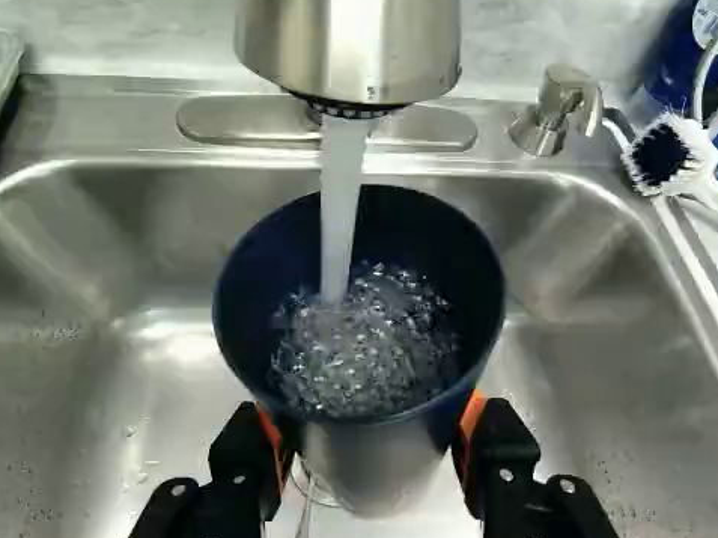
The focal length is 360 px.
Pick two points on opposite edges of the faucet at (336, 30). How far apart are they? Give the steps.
Real span ≈ 4.8 cm
Edges: (237, 30), (458, 30)
Apparent span = 458 − 237 = 221 px
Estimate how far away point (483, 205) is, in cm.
34.9
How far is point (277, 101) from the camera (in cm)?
31.6
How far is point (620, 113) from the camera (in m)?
0.39
